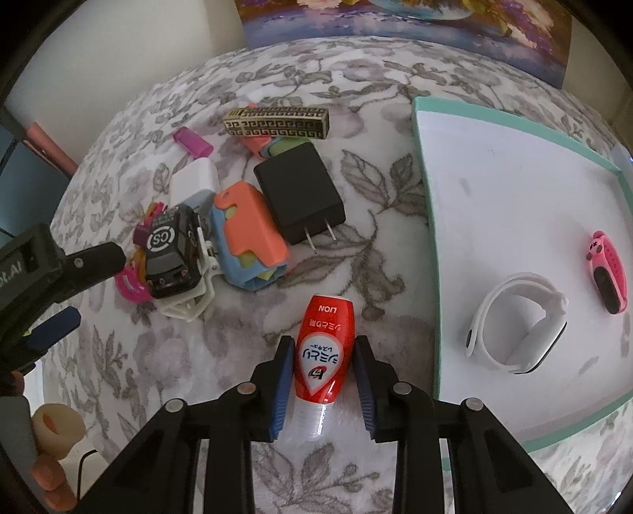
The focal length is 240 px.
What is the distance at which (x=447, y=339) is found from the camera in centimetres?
11.6

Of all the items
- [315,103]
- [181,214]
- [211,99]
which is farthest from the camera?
[211,99]

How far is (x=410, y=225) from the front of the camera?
0.458 ft

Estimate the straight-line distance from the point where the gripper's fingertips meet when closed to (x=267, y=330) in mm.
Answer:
34

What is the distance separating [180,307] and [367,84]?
0.264 meters

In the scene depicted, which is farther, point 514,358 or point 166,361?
point 166,361

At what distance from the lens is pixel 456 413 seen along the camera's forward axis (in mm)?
64

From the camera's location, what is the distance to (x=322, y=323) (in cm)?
10.9

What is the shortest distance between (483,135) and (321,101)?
152mm

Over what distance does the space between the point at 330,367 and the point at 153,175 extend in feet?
0.890

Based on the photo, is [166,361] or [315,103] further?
[315,103]

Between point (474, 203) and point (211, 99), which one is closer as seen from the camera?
point (474, 203)

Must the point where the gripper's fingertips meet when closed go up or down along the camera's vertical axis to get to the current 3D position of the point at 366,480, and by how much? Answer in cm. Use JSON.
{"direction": "down", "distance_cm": 7.9}

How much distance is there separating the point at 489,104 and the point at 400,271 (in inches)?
8.83

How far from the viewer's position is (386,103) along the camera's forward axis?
17.5cm

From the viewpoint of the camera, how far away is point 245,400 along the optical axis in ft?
0.227

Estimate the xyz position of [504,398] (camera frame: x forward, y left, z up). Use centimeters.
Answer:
(9.8, -10.6, -6.9)

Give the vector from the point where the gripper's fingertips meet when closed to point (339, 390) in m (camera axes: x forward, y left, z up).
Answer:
(-0.018, -0.008, -0.019)

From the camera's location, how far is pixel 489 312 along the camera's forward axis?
114 millimetres

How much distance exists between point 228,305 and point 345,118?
0.176 meters

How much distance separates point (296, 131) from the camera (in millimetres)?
150

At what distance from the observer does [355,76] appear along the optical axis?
0.645ft

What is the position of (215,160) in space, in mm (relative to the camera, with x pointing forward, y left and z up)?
(191, 98, 110)

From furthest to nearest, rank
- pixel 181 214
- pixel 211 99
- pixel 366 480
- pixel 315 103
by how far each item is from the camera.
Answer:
pixel 211 99, pixel 315 103, pixel 181 214, pixel 366 480

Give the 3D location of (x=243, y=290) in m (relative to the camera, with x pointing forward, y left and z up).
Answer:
(0.148, 0.049, -0.007)

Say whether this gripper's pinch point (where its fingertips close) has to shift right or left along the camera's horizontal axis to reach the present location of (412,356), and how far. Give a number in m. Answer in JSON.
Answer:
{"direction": "right", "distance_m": 0.048}

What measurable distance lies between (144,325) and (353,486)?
0.622 ft
